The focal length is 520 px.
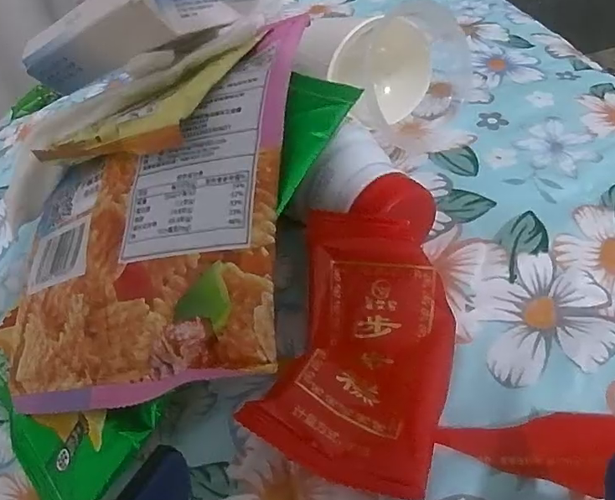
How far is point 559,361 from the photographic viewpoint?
17.5cm

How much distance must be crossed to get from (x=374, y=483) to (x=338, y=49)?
0.224 meters

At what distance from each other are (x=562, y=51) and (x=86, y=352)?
1.209ft

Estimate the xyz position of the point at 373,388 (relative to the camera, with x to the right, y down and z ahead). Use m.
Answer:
(0.023, 0.050, 0.184)

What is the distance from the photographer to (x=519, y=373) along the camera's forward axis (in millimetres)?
175

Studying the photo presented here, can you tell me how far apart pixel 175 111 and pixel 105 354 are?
102 mm

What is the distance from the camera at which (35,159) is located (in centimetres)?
24.4

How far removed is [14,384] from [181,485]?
6.05 inches

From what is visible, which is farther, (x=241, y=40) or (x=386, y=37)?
(x=386, y=37)

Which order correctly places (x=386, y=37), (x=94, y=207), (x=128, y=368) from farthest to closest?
(x=386, y=37) > (x=94, y=207) > (x=128, y=368)

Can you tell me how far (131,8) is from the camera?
194 mm

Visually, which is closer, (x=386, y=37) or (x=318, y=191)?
(x=318, y=191)

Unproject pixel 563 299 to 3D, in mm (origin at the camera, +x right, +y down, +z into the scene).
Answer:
(103, 19, 192)

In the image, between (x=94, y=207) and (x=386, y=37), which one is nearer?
(x=94, y=207)

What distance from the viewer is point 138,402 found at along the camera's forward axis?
0.186 meters

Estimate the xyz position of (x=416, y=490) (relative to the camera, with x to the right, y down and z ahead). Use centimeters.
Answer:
(3.4, 7.8, 15.4)

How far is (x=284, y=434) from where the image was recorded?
0.563 ft

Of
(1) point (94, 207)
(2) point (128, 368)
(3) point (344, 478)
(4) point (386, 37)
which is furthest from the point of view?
(4) point (386, 37)

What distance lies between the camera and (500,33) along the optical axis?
1.238 ft

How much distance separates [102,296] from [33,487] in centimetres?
9.7

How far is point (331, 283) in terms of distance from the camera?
20.2cm

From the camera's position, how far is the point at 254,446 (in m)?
0.180

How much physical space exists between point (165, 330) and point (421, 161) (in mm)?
160
